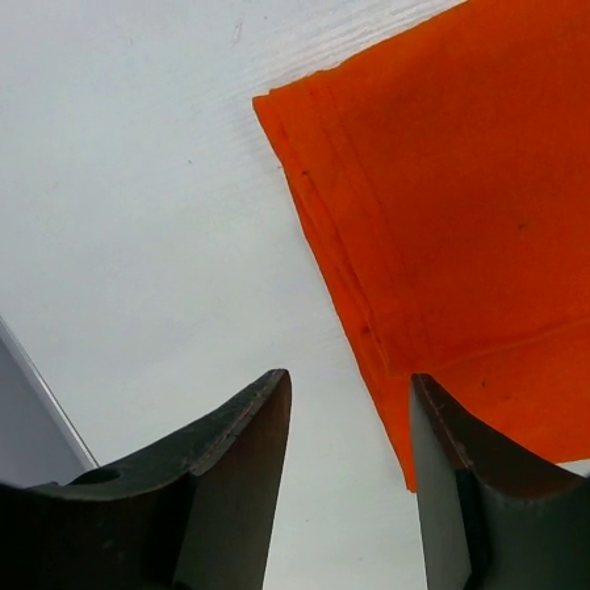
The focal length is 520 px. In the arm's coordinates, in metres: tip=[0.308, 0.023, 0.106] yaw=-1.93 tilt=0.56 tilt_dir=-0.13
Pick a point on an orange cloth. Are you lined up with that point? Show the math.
Orange cloth: pixel (544, 187)
Where the gripper would land: (383, 296)
Offset right in the image: about 0.064 m
Offset up in the image: about 0.050 m
Image right, in the arm's axes = (cos(yaw), sin(yaw)) = (cos(-1.93), sin(-1.93)) = (-0.352, -0.936)
Image up, in the arm's axes = (-sin(yaw), cos(yaw)) = (0.936, -0.352)
Move = offset right * image right + offset up * image up = 0.064 * (-0.352, -0.936) + 0.050 * (0.936, -0.352) = (0.024, -0.078) m
Target = tip + move = (0.308, 0.023) + (0.024, -0.078) = (0.332, -0.055) m
Length of the move = sqrt(0.024^2 + (-0.078)^2) = 0.082 m
Lined up (within 0.02 m)? 0.082 >= 0.02, so no
